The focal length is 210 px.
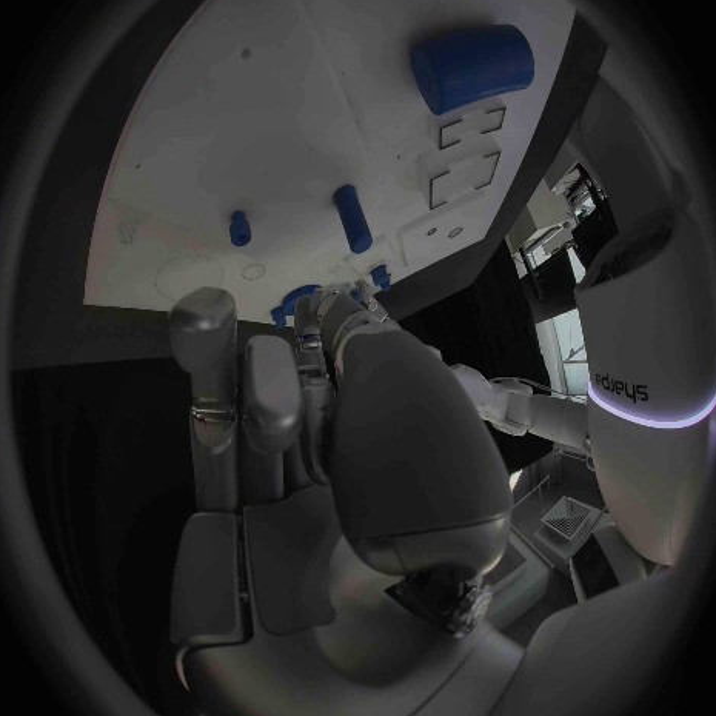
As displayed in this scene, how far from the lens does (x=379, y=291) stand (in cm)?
39.2

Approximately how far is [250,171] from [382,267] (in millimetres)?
208

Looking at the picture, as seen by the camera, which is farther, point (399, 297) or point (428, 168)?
point (399, 297)

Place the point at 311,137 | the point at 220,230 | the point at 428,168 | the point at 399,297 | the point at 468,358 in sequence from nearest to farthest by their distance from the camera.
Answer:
1. the point at 311,137
2. the point at 220,230
3. the point at 428,168
4. the point at 399,297
5. the point at 468,358

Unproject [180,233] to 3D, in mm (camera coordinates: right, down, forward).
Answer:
(-119, -68, 99)

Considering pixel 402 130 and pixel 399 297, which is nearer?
pixel 402 130

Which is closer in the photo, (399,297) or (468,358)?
(399,297)

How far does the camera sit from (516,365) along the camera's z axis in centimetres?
136.7

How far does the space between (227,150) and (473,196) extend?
23.8 cm

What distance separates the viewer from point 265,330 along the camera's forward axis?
0.33 m

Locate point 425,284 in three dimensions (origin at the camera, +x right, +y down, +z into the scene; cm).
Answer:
(16.4, -14.3, 47.5)

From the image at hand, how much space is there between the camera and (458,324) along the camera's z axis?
5.152 ft

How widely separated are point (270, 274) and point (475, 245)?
37.5cm

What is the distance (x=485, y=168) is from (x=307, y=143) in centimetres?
14.7

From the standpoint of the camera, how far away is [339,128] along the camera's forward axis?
8.2 centimetres

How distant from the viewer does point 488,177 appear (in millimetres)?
139

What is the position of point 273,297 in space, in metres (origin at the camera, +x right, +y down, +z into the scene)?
(-0.106, -0.061, 0.243)

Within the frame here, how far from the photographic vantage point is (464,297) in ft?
4.96

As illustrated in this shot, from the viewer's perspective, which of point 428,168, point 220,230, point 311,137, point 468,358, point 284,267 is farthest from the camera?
point 468,358

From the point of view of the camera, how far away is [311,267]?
0.22 meters

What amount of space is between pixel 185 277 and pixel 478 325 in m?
1.79

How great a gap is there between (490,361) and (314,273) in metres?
1.70

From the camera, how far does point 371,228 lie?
198 millimetres
